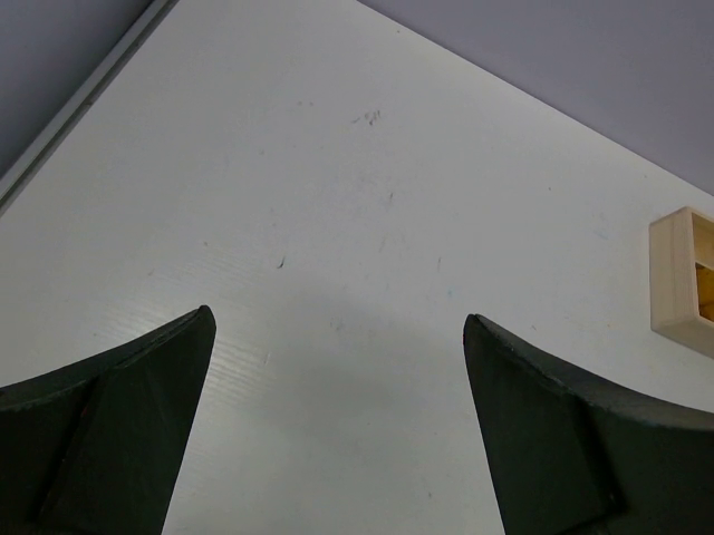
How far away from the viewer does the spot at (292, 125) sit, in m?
0.465 metres.
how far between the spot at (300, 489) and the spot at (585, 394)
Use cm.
31.8 centimetres.
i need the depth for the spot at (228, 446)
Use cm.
34.1 centimetres.
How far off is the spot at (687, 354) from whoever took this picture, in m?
0.527 metres.
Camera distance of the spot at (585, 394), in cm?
8.0 centimetres.
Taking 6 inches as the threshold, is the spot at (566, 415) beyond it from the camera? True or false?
False.
